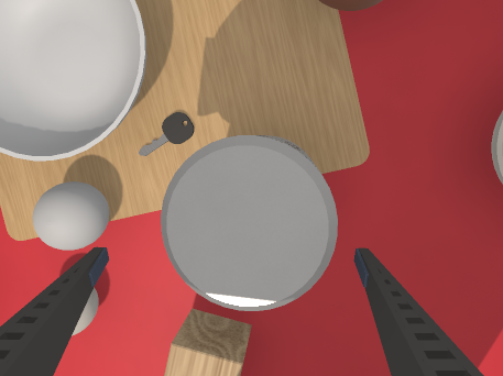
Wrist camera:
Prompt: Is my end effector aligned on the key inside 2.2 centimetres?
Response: no

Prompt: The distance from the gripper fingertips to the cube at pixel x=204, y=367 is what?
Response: 11.1 centimetres

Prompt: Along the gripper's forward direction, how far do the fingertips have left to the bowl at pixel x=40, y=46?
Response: 14.9 centimetres

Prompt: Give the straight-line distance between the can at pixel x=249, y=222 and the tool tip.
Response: 1.9 centimetres

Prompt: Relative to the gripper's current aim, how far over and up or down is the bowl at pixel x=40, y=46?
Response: left: 14.7 centimetres / up: 6.7 centimetres

